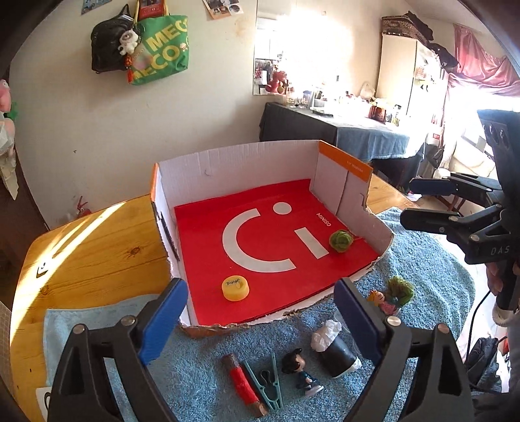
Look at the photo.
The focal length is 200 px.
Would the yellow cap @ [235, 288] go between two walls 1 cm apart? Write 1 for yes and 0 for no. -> 0
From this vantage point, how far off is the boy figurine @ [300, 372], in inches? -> It's 5.8 in away.
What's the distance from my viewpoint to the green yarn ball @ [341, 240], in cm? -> It's about 25.1 cm away.
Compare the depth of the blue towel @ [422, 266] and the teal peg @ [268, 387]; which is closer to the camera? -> The teal peg is the nearer one.
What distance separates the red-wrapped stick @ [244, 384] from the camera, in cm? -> That's 13.7 cm.
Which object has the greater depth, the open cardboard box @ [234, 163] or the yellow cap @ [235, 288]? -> The open cardboard box is the farther one.
